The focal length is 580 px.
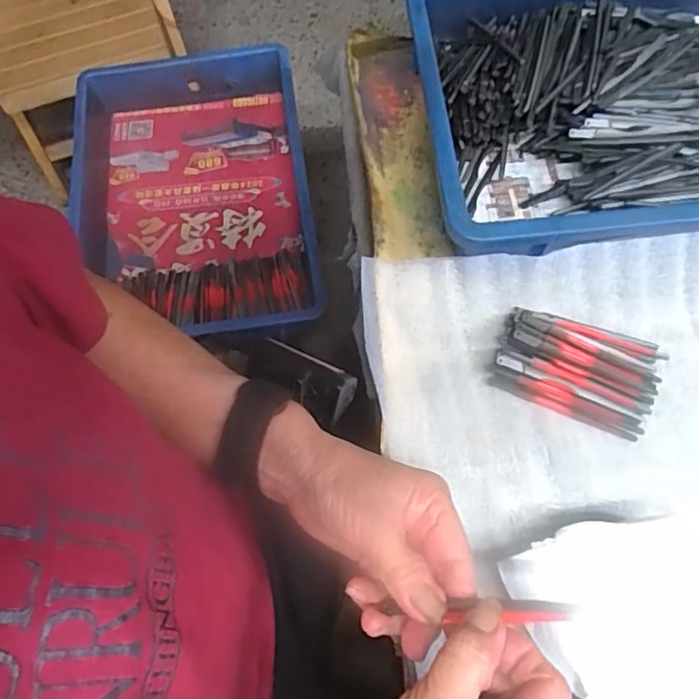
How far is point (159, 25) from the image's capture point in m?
0.972

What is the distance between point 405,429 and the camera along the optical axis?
39.4 cm

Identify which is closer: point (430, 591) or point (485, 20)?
point (430, 591)

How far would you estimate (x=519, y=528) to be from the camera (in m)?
0.379

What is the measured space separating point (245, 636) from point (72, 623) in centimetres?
15.0

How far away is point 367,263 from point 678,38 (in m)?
0.313

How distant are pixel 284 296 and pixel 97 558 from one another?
0.502 m

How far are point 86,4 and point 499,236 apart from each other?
98.0 cm

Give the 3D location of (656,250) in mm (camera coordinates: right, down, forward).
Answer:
(221, -72, 417)

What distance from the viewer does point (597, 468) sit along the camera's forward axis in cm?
39.4

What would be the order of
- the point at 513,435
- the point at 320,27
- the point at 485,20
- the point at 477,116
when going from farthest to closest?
the point at 320,27, the point at 485,20, the point at 477,116, the point at 513,435

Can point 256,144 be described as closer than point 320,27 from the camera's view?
Yes

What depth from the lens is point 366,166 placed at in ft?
1.599

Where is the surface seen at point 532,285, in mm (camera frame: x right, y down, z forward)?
(136, -48, 431)

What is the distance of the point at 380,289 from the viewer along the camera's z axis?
433 millimetres

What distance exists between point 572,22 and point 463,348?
322mm

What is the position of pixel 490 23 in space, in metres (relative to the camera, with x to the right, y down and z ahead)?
(0.128, -0.296, 0.518)

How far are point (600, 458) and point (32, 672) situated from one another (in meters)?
0.345

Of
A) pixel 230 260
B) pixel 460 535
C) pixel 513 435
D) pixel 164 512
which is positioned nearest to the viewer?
pixel 164 512

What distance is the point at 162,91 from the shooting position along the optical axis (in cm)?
82.9

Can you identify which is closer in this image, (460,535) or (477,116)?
(460,535)

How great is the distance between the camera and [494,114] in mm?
474

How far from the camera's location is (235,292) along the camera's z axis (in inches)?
27.27
